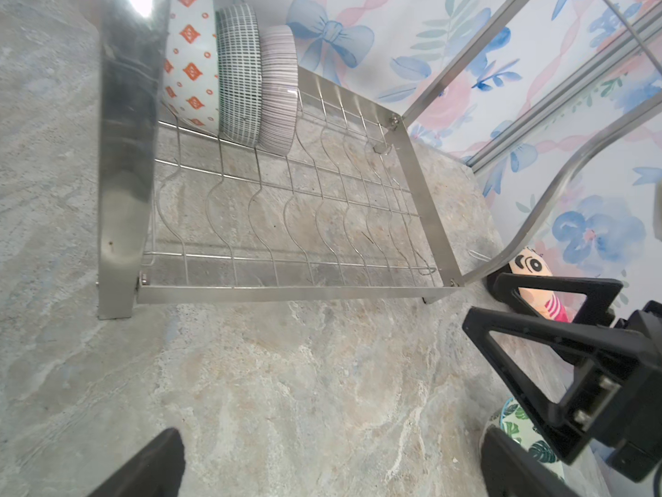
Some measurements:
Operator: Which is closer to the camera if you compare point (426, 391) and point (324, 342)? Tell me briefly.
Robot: Weighing point (426, 391) against point (324, 342) for camera distance, the nearer is point (324, 342).
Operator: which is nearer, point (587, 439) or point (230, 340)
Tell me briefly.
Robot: Weighing point (587, 439) against point (230, 340) for camera distance, the nearer is point (587, 439).
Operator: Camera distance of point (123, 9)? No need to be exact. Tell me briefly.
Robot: The z-distance from the camera to point (123, 9) is 4 inches.
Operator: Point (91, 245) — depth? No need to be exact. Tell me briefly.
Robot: The depth of point (91, 245) is 10 inches.
